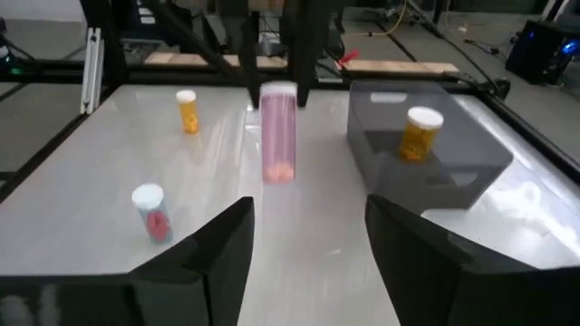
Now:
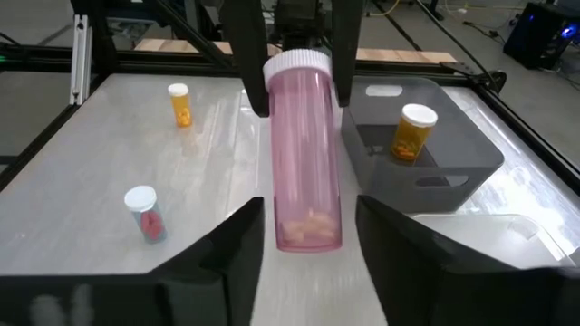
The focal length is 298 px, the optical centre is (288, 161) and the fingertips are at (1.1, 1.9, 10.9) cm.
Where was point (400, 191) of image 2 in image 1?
[410, 189]
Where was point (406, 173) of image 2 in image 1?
[415, 172]
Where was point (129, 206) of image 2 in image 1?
[136, 203]
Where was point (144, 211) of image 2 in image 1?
[151, 209]
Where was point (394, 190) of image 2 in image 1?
[403, 189]
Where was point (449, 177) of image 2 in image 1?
[458, 175]
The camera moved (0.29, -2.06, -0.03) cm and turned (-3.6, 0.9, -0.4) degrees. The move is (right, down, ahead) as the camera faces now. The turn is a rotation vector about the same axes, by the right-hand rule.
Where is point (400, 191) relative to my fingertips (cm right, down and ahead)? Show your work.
Same point in image 1: (410, 189)
Lens distortion: small
With the camera's turn undone = (410, 189) rotated by (3.6, -0.9, 0.4) degrees = (404, 171)
Parallax in y = 171 − 191 = -20 px
Pixels from centre = 171 − 161 = 10 px
Depth = (focal length × move down − pixels from centre × move ahead) ÷ parallax = (298 × (-2.06) − 10 × (-0.03)) ÷ (-20) = (-613.88 − (-0.3)) ÷ (-20) = -613.58 ÷ (-20) = 30.7 cm
Right of the camera = (x − centre x) × depth ÷ focal length = (400 − 288) × 30.7 ÷ 298 = 11.5 cm
Down from the camera = (y − centre y) × depth ÷ focal length = (191 − 161) × 30.7 ÷ 298 = 3.1 cm
From the fingertips = (right, down, depth) − fingertips = (11.5, 3.1, 30.7) − (1.1, 1.9, 10.9) = (10.4, 1.2, 19.8) cm
Between the fingers? no
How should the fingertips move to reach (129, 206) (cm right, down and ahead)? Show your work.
Same point in image 1: (136, 203)
Lens distortion: small
With the camera's turn undone = (136, 203) rotated by (3.6, -0.9, 0.4) degrees = (131, 183)
Parallax in y = 183 − 206 = -23 px
Pixels from centre = 183 − 161 = 22 px
Depth = (focal length × move down − pixels from centre × move ahead) ÷ parallax = (298 × (-2.06) − 22 × (-0.03)) ÷ (-23) = (-613.88 − (-0.66)) ÷ (-23) = -613.22 ÷ (-23) = 26.7 cm
Right of the camera ≈ -14.4 cm
Down from the camera ≈ 4.0 cm
From the fingertips = (right, down, depth) − fingertips = (-14.4, 4.0, 26.7) − (1.1, 1.9, 10.9) = (-15.5, 2.1, 15.8) cm
Between the fingers? no
